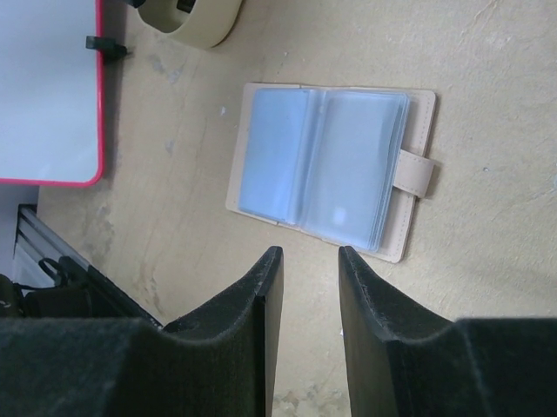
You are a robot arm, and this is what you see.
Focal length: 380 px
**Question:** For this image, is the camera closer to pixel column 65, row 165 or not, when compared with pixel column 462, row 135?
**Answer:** No.

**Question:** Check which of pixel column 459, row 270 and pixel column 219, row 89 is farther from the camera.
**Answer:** pixel column 219, row 89

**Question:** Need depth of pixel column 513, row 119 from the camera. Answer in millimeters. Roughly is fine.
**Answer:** 184

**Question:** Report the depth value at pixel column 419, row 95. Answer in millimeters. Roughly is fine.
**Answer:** 217

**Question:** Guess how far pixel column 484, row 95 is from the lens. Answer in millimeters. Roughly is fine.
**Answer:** 194

